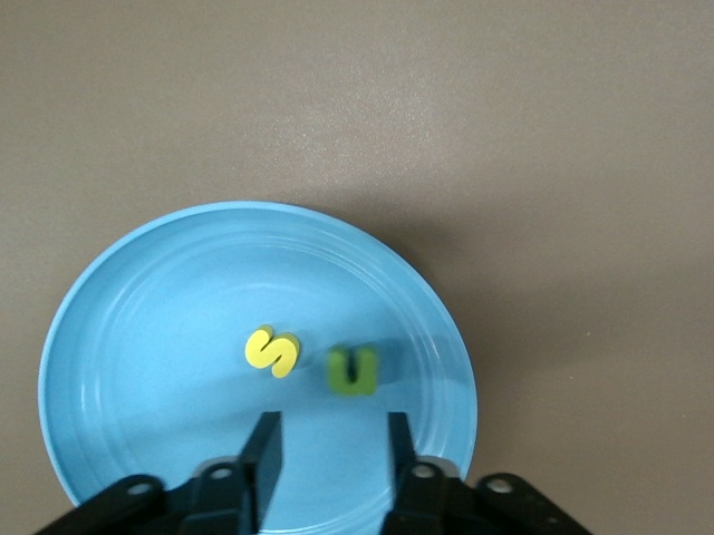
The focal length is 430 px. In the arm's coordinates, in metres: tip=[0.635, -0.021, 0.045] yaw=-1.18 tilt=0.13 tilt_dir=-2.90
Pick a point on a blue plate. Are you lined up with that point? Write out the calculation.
Blue plate: at (150, 387)
Where the gripper would land: (339, 387)
Error right in the picture ≈ -0.093 m
Error up in the picture ≈ -0.002 m
Picture right, in the arm's axes = (cos(yaw), sin(yaw)) = (cos(-1.18), sin(-1.18)) = (0.381, -0.925)
Picture up, in the arm's axes = (-sin(yaw), cos(yaw)) = (0.925, 0.381)
Move = error right · picture right + error up · picture up = -0.093 · (0.381, -0.925) + (-0.002) · (0.925, 0.381) = (-0.037, 0.085) m
Target = tip + move = (0.635, -0.021) + (-0.037, 0.085) = (0.598, 0.064) m
Length of the move = √((-0.037)² + 0.085²) = 0.093 m
Lined up (within 0.02 m)? 0.093 ≥ 0.02, so no
